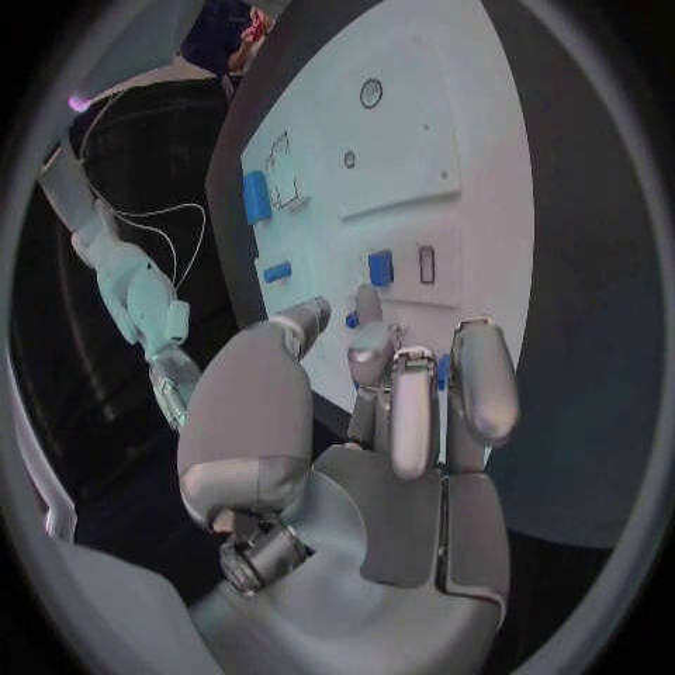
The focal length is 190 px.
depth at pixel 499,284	10 cm
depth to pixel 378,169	13 cm
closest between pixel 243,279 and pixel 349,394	pixel 349,394
